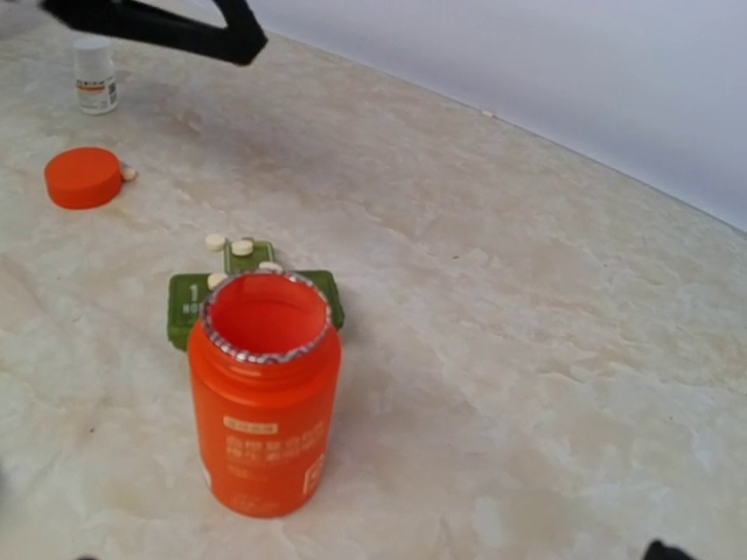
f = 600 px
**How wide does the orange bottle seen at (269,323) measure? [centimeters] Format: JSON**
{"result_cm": 4.8}

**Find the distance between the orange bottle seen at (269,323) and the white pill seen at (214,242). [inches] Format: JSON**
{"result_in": 6.5}

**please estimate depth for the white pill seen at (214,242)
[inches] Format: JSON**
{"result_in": 14.1}

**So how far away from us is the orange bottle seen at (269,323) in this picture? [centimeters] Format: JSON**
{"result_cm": 20.9}

